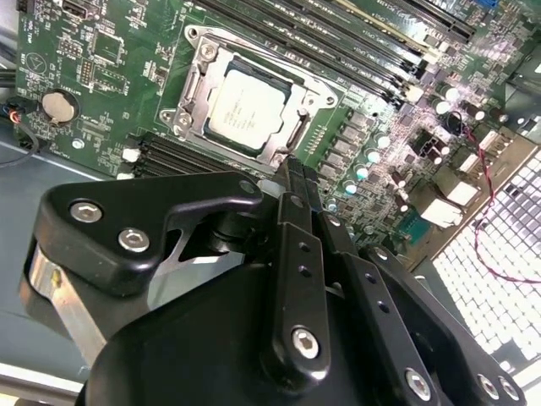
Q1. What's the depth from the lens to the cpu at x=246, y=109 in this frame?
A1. Approximately 214 mm

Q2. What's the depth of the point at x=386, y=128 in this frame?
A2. Approximately 228 mm

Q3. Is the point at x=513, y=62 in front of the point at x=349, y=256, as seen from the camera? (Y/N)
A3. N

